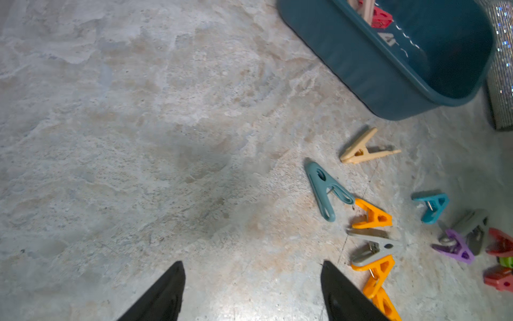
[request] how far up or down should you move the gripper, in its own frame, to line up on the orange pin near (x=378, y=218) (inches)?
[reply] Down by 2.1in
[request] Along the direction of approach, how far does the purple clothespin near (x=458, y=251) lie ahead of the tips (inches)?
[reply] 3.0in
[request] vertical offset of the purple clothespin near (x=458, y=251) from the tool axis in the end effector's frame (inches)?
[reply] Down by 3.4in
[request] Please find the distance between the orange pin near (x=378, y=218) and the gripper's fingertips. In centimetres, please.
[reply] 17.5cm
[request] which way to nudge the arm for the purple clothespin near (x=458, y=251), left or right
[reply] Right
